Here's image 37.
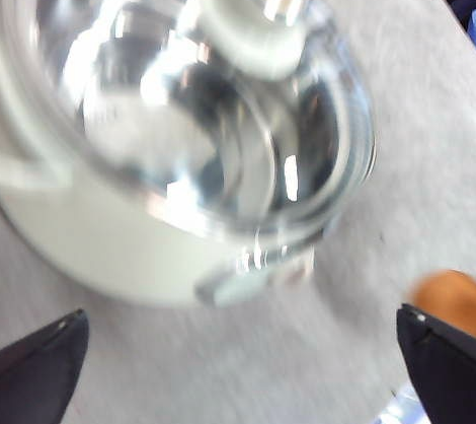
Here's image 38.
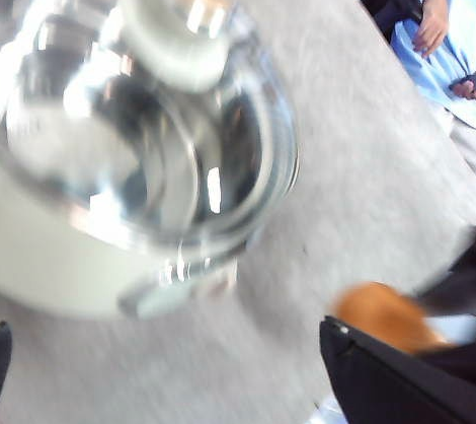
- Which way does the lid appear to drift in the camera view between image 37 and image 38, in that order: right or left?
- Left.
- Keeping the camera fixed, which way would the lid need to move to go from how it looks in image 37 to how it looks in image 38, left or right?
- Left.
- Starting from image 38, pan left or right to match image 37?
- Left.
